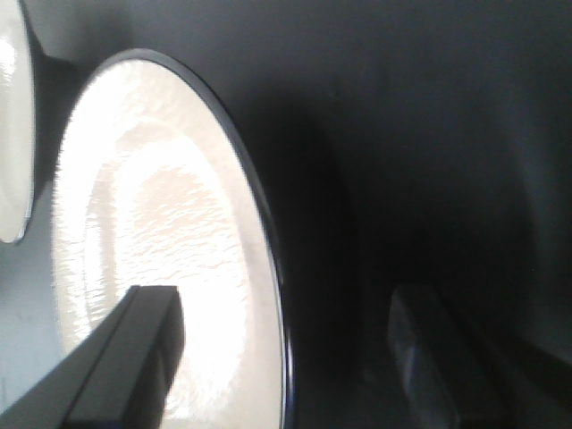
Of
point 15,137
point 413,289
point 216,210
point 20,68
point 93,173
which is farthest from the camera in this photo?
point 15,137

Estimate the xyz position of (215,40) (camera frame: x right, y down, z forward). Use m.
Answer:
(-0.035, -0.082, 0.227)

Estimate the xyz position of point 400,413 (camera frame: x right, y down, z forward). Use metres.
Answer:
(0.041, 0.076, 0.159)

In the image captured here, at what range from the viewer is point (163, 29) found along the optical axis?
0.26 m

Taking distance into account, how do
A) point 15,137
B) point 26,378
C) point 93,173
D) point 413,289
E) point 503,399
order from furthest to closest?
point 26,378, point 15,137, point 93,173, point 413,289, point 503,399

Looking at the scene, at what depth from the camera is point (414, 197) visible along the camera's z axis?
0.502ft

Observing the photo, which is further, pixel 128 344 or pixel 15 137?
pixel 15 137

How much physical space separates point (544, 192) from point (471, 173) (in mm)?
21

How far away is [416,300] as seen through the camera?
99mm

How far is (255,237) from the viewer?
0.443 feet

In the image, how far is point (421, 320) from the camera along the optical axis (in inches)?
3.62

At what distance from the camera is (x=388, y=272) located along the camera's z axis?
0.532ft

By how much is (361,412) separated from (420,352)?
10.1 cm

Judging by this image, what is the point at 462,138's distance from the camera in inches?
5.50

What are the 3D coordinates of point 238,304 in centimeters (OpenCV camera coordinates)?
(-2.0, 4.3, 18.6)

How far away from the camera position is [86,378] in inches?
2.86

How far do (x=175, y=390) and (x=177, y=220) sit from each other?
0.08 meters

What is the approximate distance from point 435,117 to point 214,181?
8.9 cm

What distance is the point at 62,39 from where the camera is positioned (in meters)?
0.39

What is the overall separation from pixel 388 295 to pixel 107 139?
0.17 m

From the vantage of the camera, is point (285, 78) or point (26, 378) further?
point (26, 378)

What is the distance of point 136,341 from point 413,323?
5.5 cm

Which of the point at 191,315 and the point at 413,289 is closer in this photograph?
the point at 413,289
